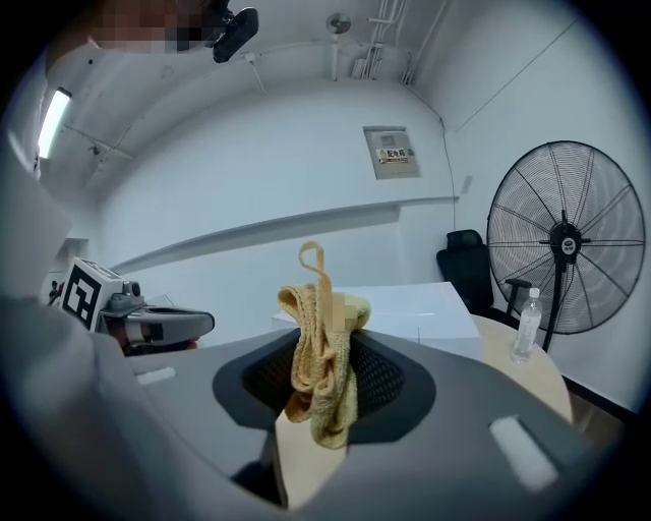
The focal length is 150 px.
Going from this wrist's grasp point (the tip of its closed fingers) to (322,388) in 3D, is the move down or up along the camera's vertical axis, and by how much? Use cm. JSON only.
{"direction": "down", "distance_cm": 2.8}

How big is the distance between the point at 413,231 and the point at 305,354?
1.437 m

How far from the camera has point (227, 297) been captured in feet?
4.489

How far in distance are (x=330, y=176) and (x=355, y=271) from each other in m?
0.842

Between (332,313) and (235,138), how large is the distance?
1.860 meters

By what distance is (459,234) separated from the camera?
110.3 cm

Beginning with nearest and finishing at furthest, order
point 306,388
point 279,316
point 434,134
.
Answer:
point 306,388
point 279,316
point 434,134

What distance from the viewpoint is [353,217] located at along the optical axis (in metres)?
1.348

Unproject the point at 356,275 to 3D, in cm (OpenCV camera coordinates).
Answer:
(27.8, 17.4, 135.3)

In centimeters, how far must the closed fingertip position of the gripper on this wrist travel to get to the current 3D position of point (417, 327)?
22.0

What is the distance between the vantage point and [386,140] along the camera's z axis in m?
1.200

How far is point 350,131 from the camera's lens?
1.169 metres

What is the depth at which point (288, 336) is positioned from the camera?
90mm

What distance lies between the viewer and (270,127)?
117.9cm

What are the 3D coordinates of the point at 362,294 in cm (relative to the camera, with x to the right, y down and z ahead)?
(11.9, 12.4, 47.7)

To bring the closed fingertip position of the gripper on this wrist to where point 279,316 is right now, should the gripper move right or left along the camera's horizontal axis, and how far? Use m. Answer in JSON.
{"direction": "left", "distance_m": 0.120}

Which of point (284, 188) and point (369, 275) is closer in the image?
point (284, 188)

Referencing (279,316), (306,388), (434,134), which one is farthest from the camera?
(434,134)

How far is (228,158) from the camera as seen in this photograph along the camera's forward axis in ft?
3.922

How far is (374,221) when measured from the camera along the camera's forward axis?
1.342 metres

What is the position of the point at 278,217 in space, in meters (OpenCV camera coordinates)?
(-0.386, -0.315, 1.206)

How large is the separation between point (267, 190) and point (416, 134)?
5.052 ft

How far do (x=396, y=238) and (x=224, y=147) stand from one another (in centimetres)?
192.2

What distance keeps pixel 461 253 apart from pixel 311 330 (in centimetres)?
154.6

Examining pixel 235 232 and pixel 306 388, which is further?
pixel 235 232

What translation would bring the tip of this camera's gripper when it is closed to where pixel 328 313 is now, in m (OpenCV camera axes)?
(0.009, -0.015, -0.011)
